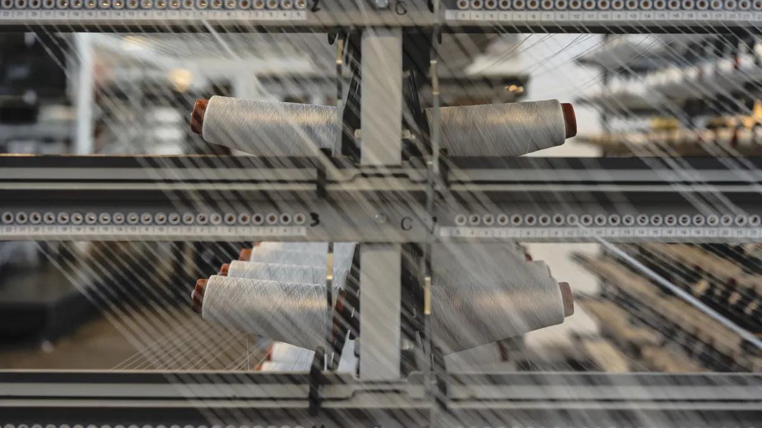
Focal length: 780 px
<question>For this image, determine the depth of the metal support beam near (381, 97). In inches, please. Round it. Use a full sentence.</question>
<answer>In this image, the depth of the metal support beam near (381, 97) is roughly 42in.</answer>
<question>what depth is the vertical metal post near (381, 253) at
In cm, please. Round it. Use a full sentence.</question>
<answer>Seen from the camera, the vertical metal post near (381, 253) lies at a depth of 108cm.</answer>
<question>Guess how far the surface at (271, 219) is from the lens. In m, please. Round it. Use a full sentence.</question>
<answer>The distance from the camera to the surface at (271, 219) is 1.06m.</answer>
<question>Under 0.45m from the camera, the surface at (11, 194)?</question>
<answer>Nope.</answer>
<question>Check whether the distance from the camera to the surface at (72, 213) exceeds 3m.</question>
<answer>Nope.</answer>
